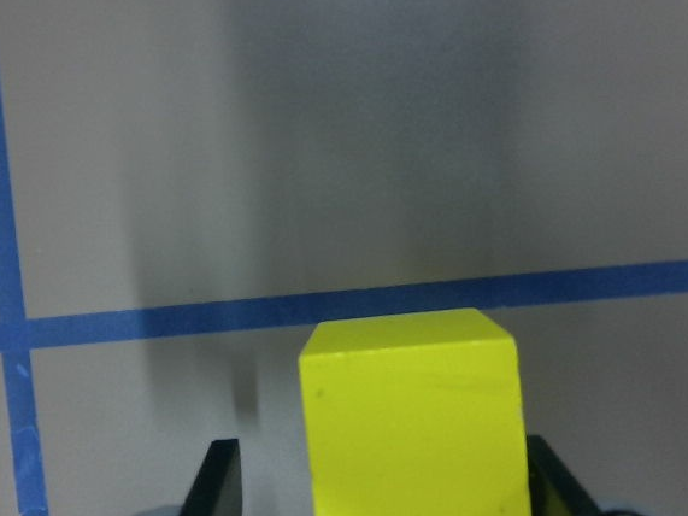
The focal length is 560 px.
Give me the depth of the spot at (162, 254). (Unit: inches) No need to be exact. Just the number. 7
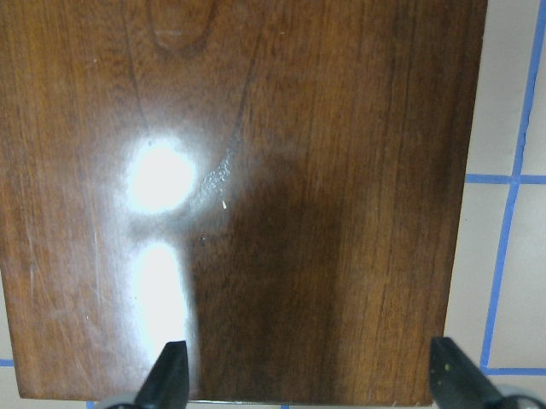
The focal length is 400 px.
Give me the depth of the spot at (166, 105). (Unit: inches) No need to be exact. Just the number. 8
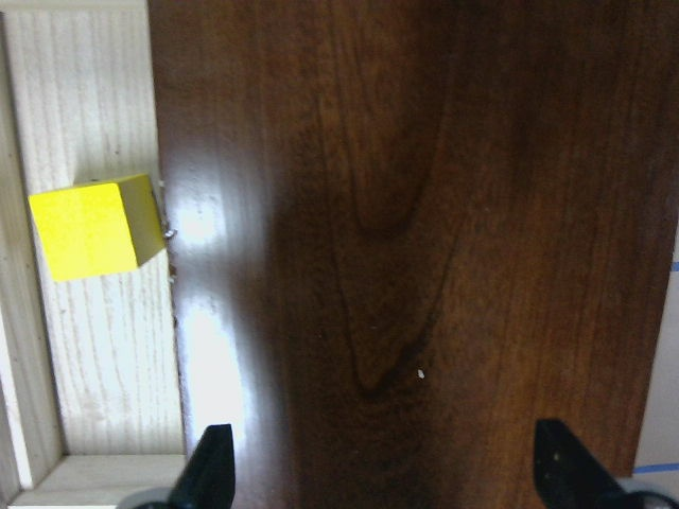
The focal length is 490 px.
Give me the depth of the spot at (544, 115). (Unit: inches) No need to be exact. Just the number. 9
